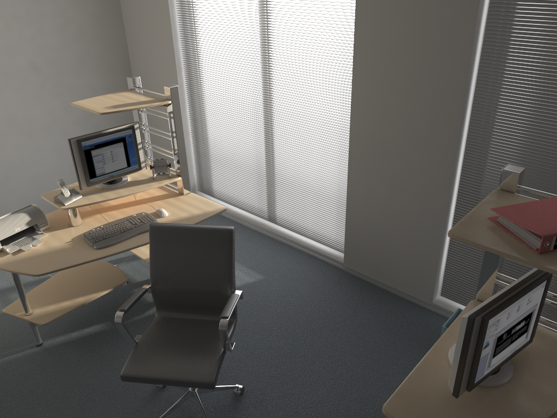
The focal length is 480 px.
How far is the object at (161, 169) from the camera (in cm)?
363.5
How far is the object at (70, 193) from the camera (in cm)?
332.6
